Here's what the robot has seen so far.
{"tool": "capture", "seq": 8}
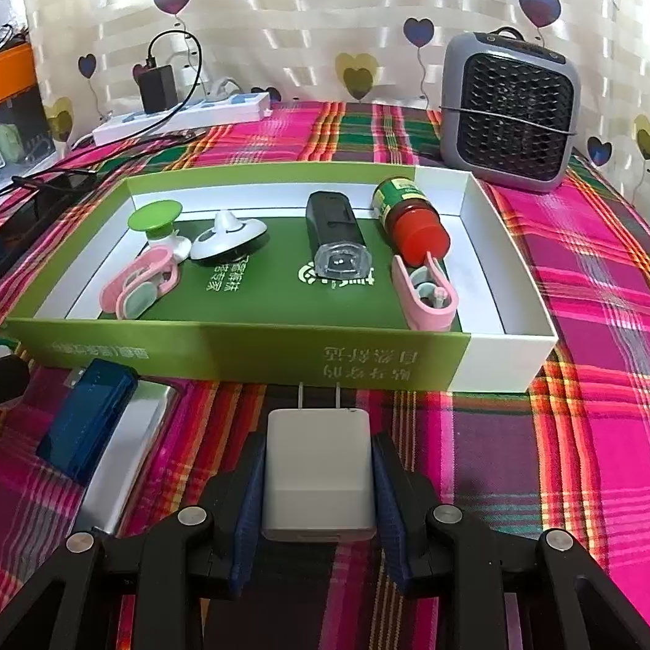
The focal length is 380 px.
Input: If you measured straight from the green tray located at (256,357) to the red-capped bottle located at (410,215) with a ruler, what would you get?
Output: 4.3 inches
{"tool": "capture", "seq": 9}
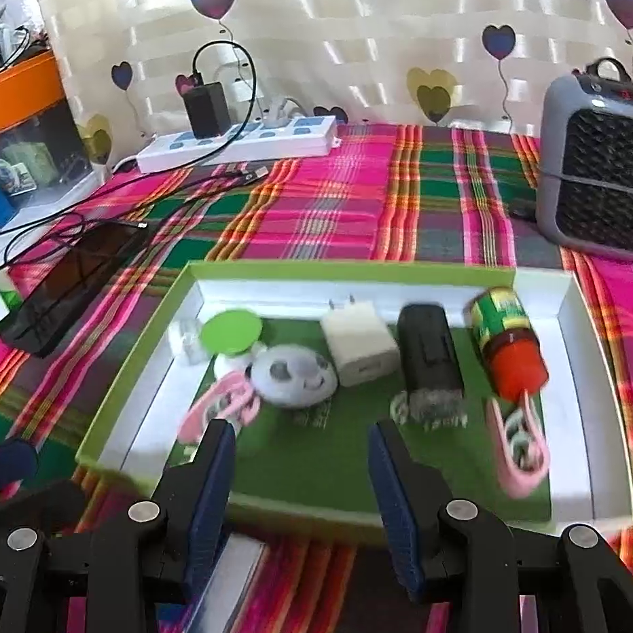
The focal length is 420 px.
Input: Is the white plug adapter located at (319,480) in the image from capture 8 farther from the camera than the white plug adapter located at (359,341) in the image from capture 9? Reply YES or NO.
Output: NO
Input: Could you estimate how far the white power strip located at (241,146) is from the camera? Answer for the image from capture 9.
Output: 17.5 inches
